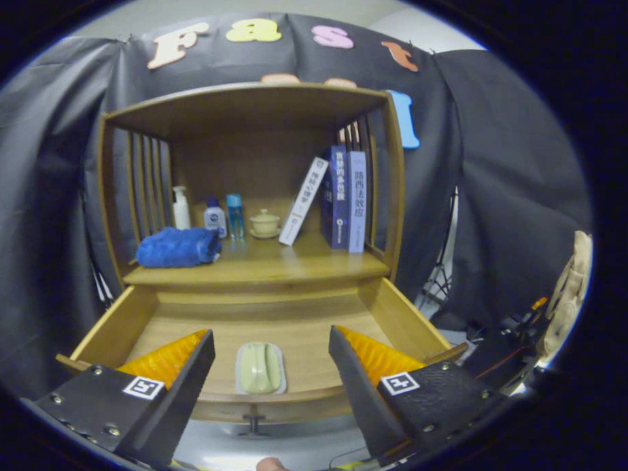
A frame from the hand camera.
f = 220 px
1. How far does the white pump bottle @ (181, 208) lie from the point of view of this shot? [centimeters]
The range from the camera to the white pump bottle @ (181, 208) is 51 cm.
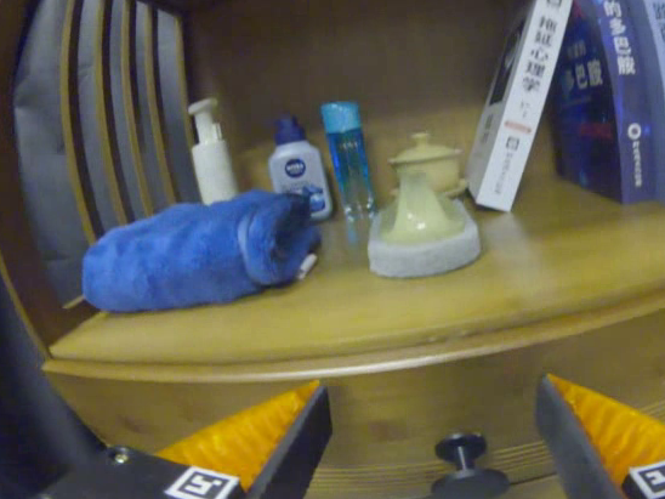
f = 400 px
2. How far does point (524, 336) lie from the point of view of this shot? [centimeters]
The range from the camera to point (524, 336) is 15 cm.
